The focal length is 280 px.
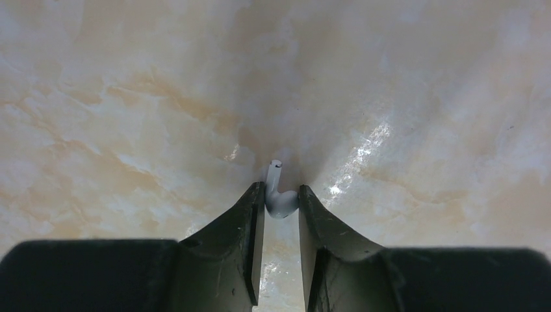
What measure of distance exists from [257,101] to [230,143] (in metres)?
0.026

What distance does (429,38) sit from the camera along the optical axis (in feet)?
0.395

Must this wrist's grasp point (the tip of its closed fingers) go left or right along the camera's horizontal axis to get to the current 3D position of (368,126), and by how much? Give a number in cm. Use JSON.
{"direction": "right", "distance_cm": 4.3}

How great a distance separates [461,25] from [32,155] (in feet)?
0.708

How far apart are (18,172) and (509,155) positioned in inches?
10.19

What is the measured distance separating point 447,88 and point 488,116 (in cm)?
2.7

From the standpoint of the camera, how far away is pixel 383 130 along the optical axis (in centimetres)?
13.7

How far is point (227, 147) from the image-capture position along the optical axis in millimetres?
142

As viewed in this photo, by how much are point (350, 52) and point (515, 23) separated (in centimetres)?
7.0

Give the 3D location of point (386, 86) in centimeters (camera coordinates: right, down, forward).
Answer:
(4.9, -3.2, 12.9)

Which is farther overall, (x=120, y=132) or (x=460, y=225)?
(x=460, y=225)

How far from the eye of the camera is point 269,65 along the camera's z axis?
0.412 feet

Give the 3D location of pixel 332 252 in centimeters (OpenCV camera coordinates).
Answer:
(1.2, 2.3, 6.7)

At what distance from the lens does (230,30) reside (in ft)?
0.394

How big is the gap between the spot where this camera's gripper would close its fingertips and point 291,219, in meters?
0.021

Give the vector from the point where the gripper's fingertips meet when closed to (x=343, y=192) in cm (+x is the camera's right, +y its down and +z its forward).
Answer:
(3.4, 0.1, 0.3)

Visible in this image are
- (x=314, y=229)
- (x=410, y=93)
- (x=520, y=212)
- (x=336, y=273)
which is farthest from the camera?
(x=520, y=212)

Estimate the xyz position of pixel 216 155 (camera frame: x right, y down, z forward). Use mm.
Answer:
(-33, -1, 144)

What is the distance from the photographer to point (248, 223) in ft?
0.322

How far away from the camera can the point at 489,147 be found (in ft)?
0.461

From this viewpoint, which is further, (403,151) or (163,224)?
(163,224)

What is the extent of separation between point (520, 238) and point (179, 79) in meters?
0.210

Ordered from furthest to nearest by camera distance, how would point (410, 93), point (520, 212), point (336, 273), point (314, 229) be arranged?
point (520, 212)
point (410, 93)
point (314, 229)
point (336, 273)

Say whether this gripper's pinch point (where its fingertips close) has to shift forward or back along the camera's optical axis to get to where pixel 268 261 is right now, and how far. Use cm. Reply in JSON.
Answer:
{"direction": "forward", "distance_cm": 2.5}

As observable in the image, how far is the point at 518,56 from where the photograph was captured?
4.84 inches

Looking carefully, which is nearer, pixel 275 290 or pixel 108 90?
pixel 108 90

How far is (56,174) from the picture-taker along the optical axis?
0.150 meters
